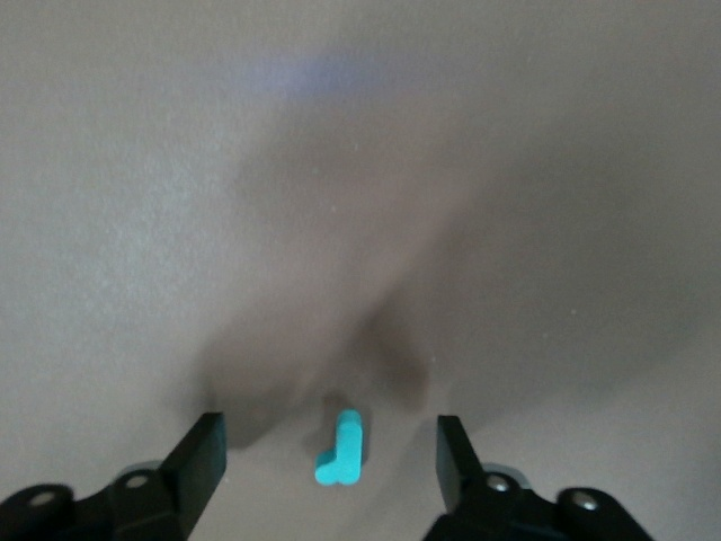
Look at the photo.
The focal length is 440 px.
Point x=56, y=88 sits 12.9 centimeters from the camera.
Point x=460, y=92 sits 13.6 centimeters from the camera.
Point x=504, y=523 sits 9.4 centimeters from the camera.
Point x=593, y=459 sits 16.8 centimeters from the camera.
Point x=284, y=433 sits 15.7 centimeters from the camera.
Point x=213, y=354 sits 14.9 centimeters from the camera.
